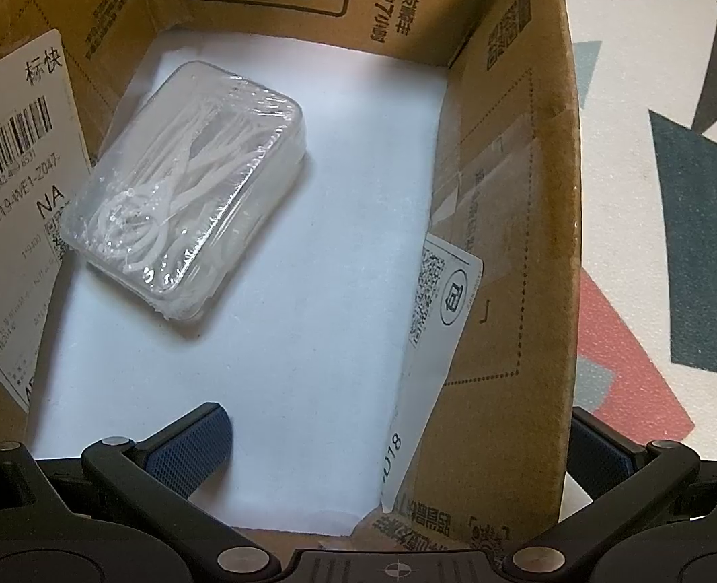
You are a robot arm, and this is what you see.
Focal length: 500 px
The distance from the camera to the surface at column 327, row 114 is 19.1 cm.
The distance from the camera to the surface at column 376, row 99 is 19.4 cm.
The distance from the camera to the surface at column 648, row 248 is 22.7 cm.
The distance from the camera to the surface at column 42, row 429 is 15.1 cm.
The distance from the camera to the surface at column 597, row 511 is 6.8 cm.
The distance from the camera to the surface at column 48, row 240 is 15.0 cm.
